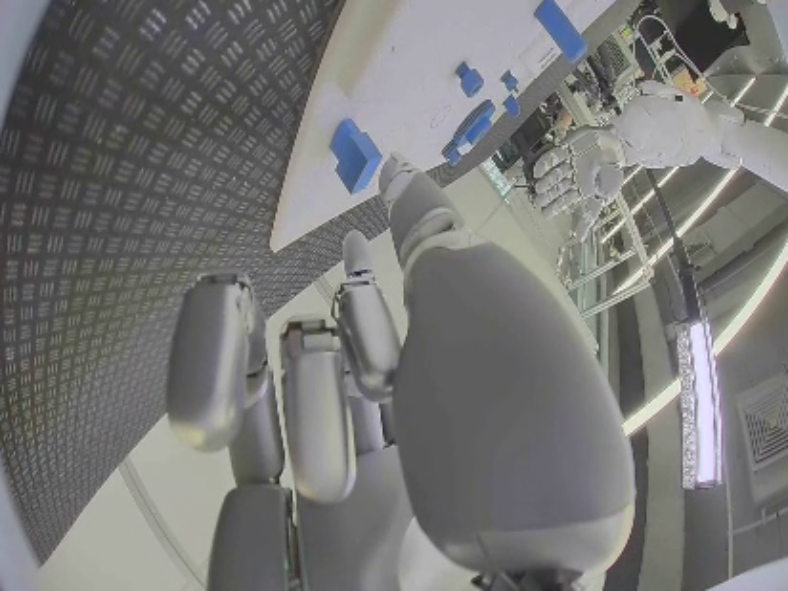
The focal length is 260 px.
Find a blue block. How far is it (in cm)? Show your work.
Position in the image: (358, 157)
Endpoints: (338, 165), (371, 143)
Size in pixels = √((371 - 338)² + (165 - 143)²) = 40 px
Real size ≈ 1.9 cm
Depth = focal length × real size / size in pixels = 260 × 1.9 / 40 = 12.3 cm
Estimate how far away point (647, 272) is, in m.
1.219
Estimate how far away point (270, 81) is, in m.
0.074
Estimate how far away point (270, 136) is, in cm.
9.5
